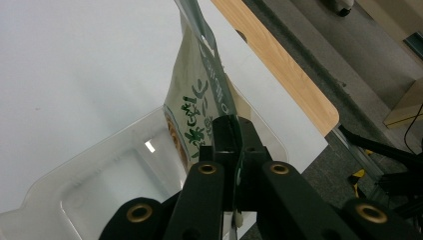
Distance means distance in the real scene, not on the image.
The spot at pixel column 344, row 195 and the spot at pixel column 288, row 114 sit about 963 millimetres from each other.
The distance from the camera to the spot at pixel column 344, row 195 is 1071 millimetres.
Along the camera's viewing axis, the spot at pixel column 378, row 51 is 1524 millimetres out.
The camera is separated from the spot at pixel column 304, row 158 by 346 millimetres.
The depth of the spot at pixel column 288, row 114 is 368 millimetres.
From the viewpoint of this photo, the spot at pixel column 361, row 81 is 1369 millimetres away.
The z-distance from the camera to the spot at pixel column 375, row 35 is 1581 millimetres.
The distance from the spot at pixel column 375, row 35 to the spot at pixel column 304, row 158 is 1763 millimetres.
